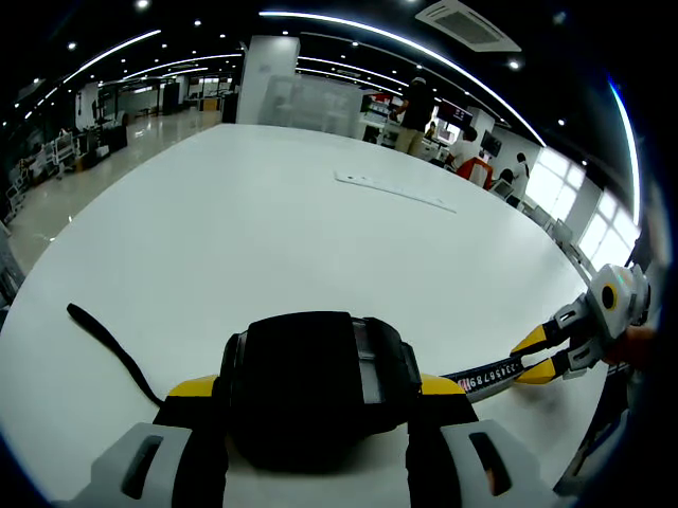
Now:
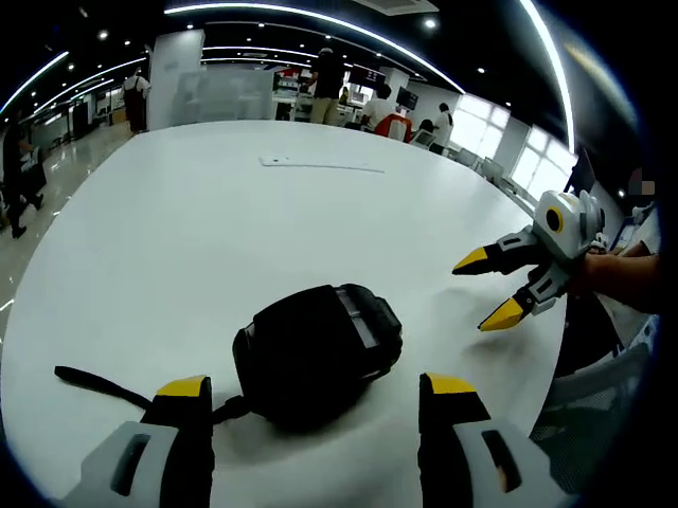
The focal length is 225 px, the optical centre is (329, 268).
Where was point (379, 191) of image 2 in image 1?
[446, 231]
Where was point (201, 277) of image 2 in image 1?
[241, 270]
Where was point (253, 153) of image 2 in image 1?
[330, 167]
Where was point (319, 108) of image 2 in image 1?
[405, 138]
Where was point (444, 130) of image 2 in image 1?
[520, 182]
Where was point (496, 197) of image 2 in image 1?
[561, 262]
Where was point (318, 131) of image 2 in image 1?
[400, 159]
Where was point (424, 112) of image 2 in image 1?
[505, 161]
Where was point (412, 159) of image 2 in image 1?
[486, 205]
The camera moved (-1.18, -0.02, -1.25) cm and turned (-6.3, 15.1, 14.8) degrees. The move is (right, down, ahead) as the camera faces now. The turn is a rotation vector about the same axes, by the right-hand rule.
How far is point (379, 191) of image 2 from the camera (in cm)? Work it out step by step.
Same point in image 1: (446, 231)
Lens distortion: too large to triangulate
Depth ~ 36.8 cm
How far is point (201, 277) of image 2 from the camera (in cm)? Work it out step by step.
Same point in image 1: (241, 270)
Lens distortion: too large to triangulate
Depth ~ 18.0 cm
